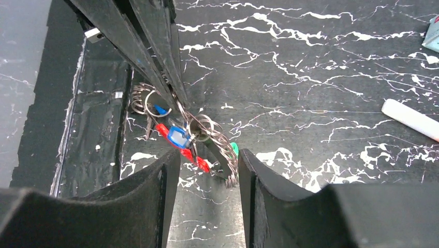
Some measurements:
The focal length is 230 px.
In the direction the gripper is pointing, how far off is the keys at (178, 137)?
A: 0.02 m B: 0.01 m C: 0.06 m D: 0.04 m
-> D
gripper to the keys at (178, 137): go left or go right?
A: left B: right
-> A
